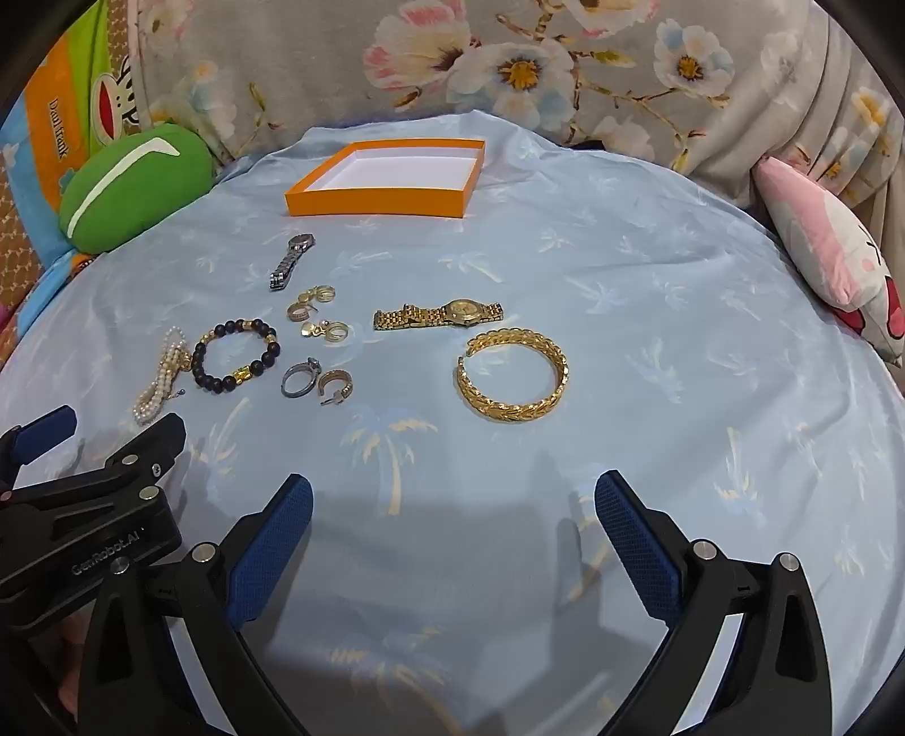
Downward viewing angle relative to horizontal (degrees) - 46 deg
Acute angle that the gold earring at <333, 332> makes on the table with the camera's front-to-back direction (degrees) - 90 deg
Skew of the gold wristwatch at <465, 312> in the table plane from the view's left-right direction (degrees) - 3 deg
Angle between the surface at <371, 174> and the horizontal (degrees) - 7 deg
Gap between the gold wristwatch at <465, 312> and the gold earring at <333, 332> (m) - 0.016 meters
